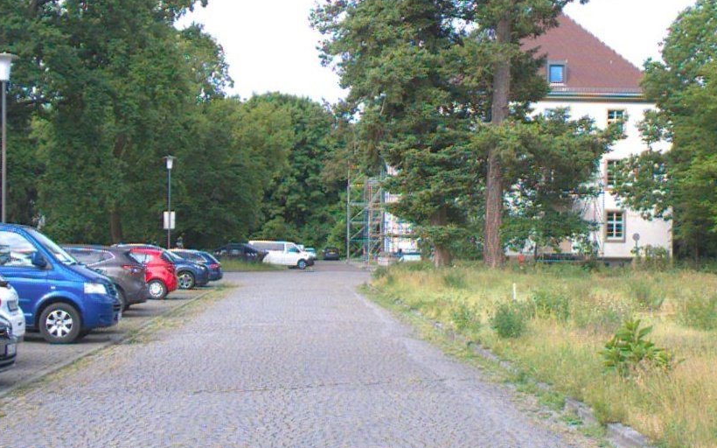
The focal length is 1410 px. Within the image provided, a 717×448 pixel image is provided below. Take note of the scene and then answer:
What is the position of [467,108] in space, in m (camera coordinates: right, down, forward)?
(5.34, -5.36, 69.28)

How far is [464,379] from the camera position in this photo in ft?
57.0

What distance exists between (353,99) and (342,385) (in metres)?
50.9

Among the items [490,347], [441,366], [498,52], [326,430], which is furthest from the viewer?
[498,52]

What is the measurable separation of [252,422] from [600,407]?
10.3ft

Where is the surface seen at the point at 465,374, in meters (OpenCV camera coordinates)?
(1.37, 1.83, 18.00)

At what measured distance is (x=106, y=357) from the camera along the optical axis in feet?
70.6

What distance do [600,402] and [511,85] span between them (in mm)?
54854

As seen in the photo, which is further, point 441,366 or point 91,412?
point 441,366

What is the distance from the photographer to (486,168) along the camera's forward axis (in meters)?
65.3

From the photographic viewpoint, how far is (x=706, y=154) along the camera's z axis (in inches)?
2839

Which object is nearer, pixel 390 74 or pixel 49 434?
pixel 49 434

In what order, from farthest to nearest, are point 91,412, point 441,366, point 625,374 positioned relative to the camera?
1. point 441,366
2. point 625,374
3. point 91,412

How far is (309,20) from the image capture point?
227ft

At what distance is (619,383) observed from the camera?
14400mm

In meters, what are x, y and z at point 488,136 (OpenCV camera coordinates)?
(5.46, -3.53, 59.57)

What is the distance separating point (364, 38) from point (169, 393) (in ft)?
166

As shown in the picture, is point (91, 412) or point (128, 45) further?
point (128, 45)

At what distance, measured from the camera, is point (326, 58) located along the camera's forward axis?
70126 millimetres

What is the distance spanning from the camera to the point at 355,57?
72.7 m

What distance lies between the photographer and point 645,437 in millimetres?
11827

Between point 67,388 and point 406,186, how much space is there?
50078 millimetres

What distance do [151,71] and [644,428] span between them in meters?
62.9
